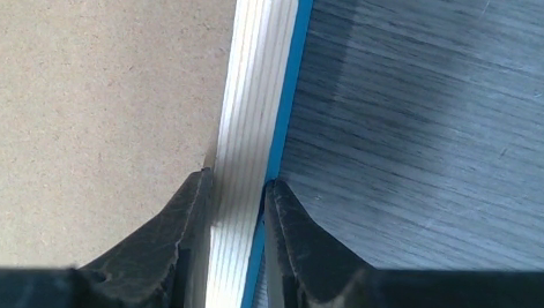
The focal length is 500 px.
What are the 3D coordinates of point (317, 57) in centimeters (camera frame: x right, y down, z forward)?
(1.2, -2.7, 13.8)

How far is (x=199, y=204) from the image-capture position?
4.64 inches

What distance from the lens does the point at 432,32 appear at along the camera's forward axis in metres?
0.129

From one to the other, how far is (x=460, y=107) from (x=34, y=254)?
0.172m

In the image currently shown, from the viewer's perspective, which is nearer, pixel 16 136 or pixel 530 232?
pixel 530 232

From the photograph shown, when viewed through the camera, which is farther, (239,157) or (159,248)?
(239,157)

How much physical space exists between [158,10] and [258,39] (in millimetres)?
37

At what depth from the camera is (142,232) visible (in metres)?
0.099

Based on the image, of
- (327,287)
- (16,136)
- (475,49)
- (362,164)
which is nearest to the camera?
(327,287)

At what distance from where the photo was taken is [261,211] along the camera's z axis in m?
0.149

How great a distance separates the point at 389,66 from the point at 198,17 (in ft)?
0.184

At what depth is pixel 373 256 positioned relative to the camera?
162 mm

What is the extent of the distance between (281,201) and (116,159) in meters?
0.078

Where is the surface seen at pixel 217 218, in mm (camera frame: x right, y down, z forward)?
(-16, 19, 150)

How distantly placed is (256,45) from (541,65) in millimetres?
71

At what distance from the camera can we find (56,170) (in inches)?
7.16

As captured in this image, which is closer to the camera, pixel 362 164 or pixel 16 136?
pixel 362 164

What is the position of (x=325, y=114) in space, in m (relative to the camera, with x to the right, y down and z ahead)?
(0.015, -0.011, 0.145)

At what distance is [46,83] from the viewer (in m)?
0.167

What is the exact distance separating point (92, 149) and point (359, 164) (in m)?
0.092

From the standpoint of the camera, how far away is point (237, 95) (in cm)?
13.6

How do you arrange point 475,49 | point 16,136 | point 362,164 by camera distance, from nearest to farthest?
1. point 475,49
2. point 362,164
3. point 16,136

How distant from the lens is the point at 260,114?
0.136 meters
